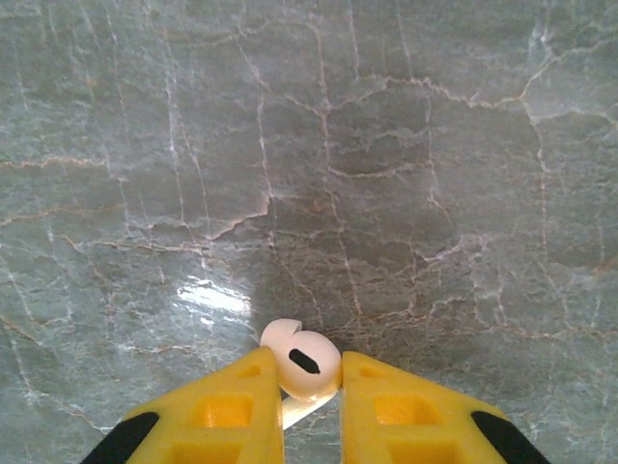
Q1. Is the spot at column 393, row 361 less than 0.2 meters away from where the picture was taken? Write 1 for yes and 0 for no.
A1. 1

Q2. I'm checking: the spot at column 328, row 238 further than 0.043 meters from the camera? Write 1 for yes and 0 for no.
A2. 1

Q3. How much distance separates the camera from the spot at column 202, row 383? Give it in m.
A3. 0.074 meters

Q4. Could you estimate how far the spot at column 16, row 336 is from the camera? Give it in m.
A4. 0.110 meters

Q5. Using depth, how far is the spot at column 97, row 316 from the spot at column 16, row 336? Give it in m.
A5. 0.028 meters

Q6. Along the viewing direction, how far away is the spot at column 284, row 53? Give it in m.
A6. 0.080 meters

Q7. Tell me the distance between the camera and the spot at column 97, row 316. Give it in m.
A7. 0.104 meters

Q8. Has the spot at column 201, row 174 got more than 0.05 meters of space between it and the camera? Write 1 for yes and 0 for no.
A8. 1

